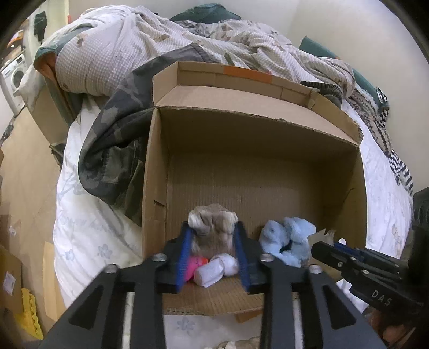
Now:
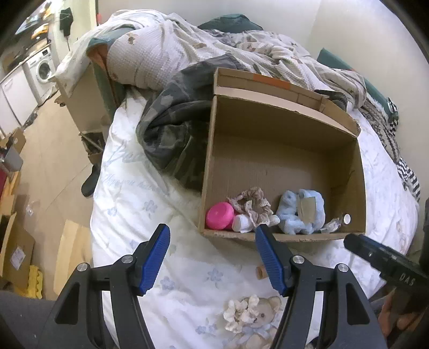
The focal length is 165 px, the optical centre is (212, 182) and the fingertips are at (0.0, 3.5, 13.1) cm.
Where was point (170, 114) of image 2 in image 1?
[115, 133]
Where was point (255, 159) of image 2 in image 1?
[226, 182]
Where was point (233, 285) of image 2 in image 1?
[208, 332]
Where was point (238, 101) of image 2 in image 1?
[190, 111]
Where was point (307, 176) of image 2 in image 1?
[294, 196]
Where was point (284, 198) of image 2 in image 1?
[266, 232]
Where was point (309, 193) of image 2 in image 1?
[299, 225]
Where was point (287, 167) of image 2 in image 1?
[269, 188]
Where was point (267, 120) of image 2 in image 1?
[237, 133]
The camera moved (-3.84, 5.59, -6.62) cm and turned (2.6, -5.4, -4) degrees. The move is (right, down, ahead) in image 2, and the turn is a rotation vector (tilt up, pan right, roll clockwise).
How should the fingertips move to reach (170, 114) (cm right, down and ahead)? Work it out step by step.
Match in image 1: (115, 133)
Lens distortion: too large to triangulate
Estimated depth ≈ 28.4 cm
Right of the camera ≈ -7.9 cm
Down from the camera ≈ -12.7 cm
Offset = (right, down, depth) − fingertips = (-7.9, -12.7, 28.4) − (0.0, 3.5, 13.1) = (-7.9, -16.2, 15.3) cm
Between the fingers? no
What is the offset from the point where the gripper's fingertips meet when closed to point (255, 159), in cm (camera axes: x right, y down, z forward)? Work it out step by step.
Match in image 1: (226, 182)
Lens distortion: small
Without the rotation = (226, 182) rotated by (-2.6, 5.4, 4) degrees = (242, 191)
Parallax in y = 191 − 159 = 32 px
Pixels from centre = 191 − 182 = 9 px
Depth = (focal length × move down − pixels from centre × move ahead) / parallax = (165 × 5.59 − 9 × (-6.62)) / 32 = (922.35 − (-59.58)) / 32 = 981.93 / 32 = 30.7 cm
Right of the camera ≈ 8.2 cm
Down from the camera ≈ -4.4 cm
Offset = (right, down, depth) − fingertips = (8.2, -4.4, 30.7) − (0.0, 3.5, 13.1) = (8.2, -7.9, 17.6) cm
Between the fingers? no
